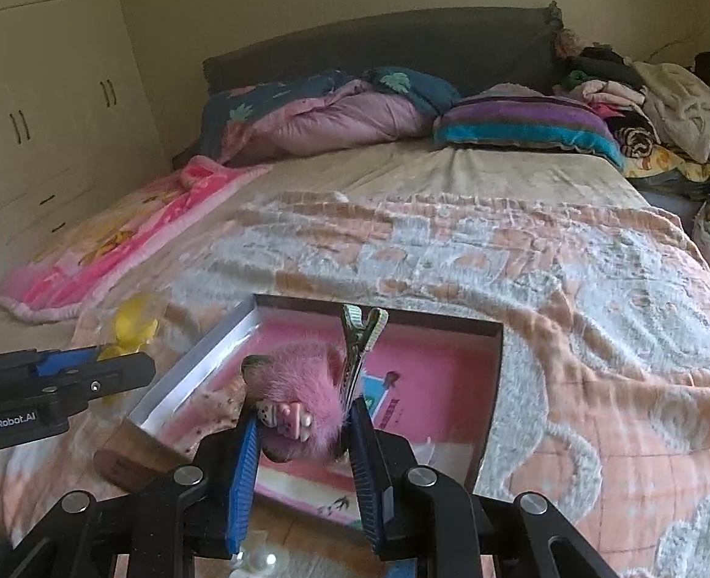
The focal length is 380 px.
Please tell me the depth of the spot at pixel (93, 125) as seen from the camera.
196.2 cm
Please report the distance between the lens and the pink fuzzy clip at (300, 398).
9.8 cm
Tell me the distance between the camera and the spot at pixel (393, 364).
36.9 cm
between the spot at pixel (265, 72) and the spot at pixel (40, 406) which is further from camera
the spot at pixel (265, 72)
Which sits closer to the camera, the spot at pixel (547, 569) or the spot at pixel (437, 187), in this frame?
the spot at pixel (547, 569)
dist the spot at pixel (437, 187) to the spot at pixel (393, 364)?
57.1 cm
is the spot at pixel (193, 23) closer than 400 cm to the camera
Yes or no?
yes
distance from the spot at pixel (40, 406) to the pink fuzzy clip at (300, 398)?
10.7 cm
